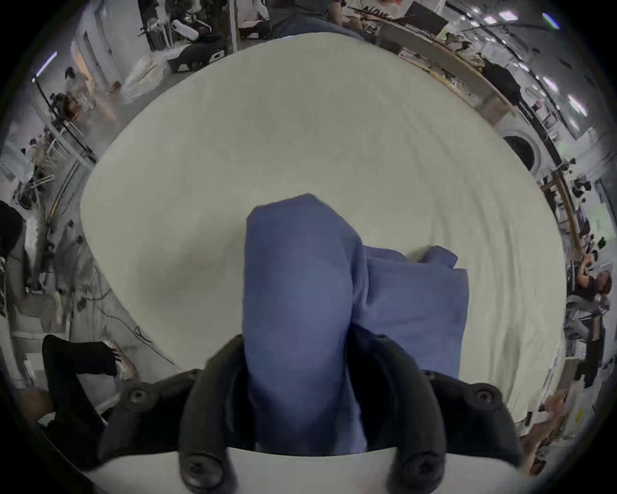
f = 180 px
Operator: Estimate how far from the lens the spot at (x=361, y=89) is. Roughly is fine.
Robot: 21 cm
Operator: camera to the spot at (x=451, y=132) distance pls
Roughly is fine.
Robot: 21 cm
